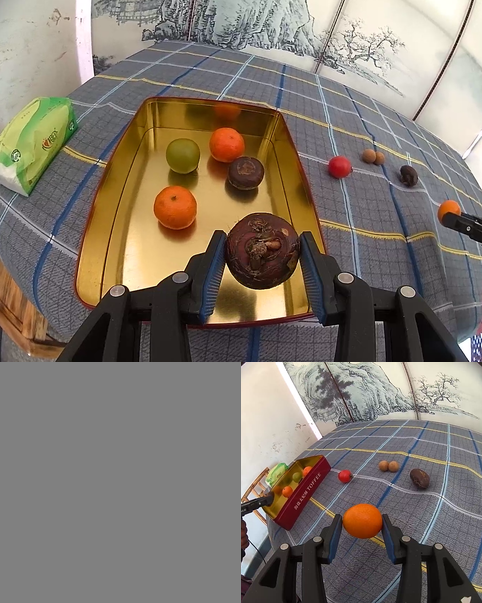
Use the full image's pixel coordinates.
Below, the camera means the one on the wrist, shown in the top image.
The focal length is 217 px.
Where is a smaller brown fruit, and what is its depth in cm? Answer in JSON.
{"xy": [246, 173], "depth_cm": 22.3}
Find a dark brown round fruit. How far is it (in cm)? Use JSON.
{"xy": [261, 250], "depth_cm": 10.3}
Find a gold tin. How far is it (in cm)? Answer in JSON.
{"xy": [103, 195], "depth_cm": 14.2}
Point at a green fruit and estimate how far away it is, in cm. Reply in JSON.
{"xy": [182, 155], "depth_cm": 20.7}
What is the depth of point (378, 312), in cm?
6.2
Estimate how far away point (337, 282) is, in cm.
7.6
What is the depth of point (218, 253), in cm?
10.1
